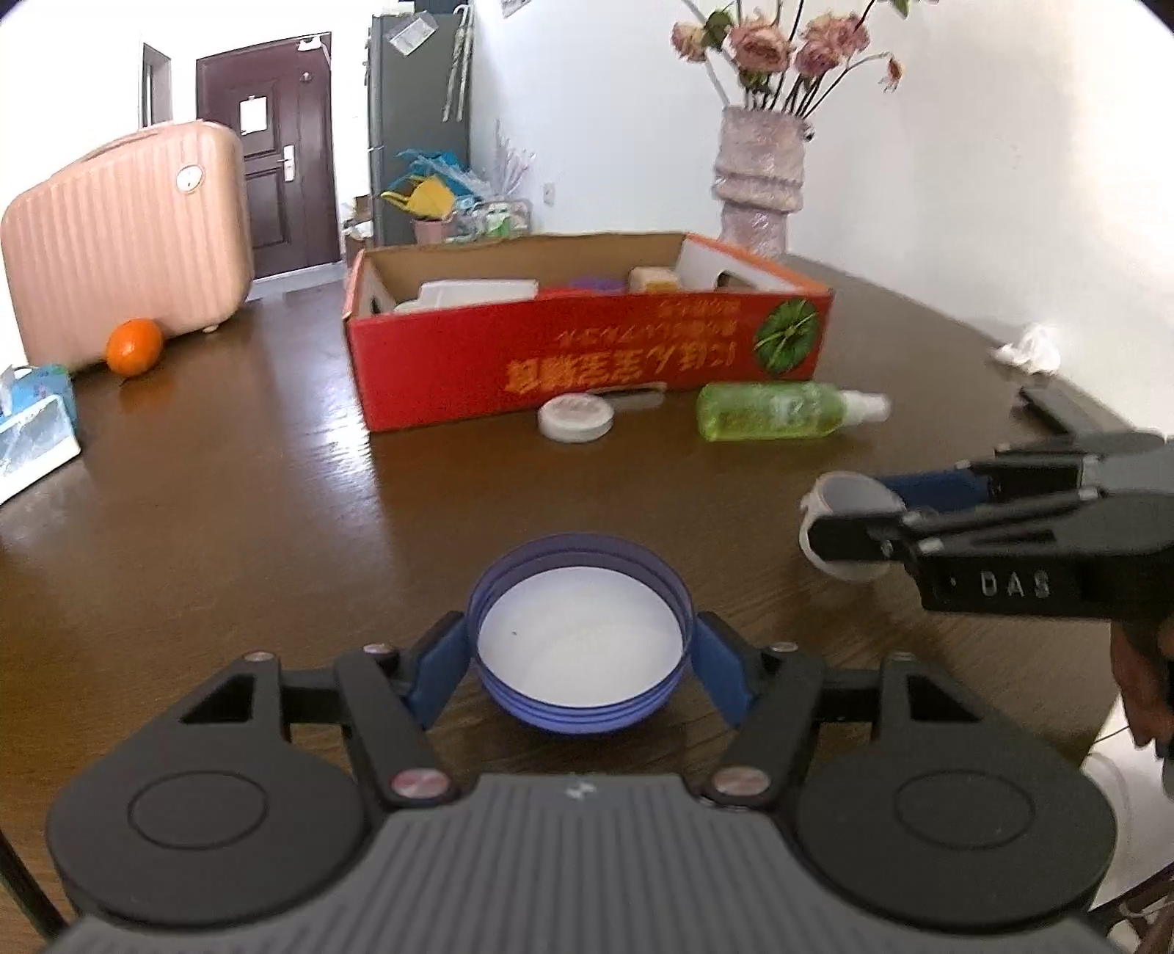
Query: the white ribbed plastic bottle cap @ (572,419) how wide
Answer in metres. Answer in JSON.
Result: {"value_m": 0.042}
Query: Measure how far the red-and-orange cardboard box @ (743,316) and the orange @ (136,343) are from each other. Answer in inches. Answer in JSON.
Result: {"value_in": 20.9}
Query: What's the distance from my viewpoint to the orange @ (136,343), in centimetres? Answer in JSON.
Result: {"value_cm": 37.8}
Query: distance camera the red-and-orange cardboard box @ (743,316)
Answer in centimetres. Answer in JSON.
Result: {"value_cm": 33.9}
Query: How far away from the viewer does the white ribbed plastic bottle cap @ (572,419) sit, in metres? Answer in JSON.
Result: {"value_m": 0.307}
